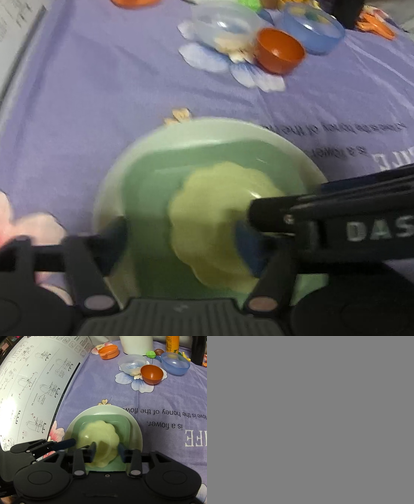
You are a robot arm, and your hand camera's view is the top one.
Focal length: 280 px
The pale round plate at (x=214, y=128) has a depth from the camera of 23.4 cm.
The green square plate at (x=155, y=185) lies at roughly 20.0 cm from the camera.
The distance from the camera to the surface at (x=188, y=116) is 25.9 cm.
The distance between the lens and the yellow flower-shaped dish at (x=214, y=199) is 17.9 cm.
